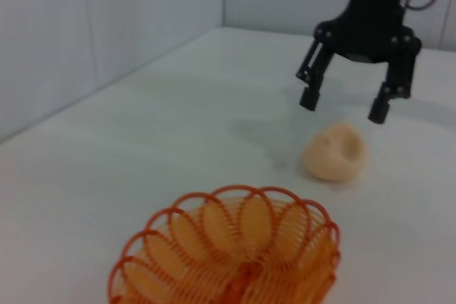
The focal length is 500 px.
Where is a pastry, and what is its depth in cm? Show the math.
Position in the image: (333, 152)
Edge pixels: (311, 176), (360, 137)
Apparent span = sqrt((360 - 311)**2 + (176 - 137)**2) = 63 px
Real span ~ 6.1 cm
Distance from the camera = focal length * real span / apparent span = 500 * 6.1 / 63 = 48.4 cm
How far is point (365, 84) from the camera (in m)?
0.700
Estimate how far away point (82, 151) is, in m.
0.543
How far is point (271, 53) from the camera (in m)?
0.820
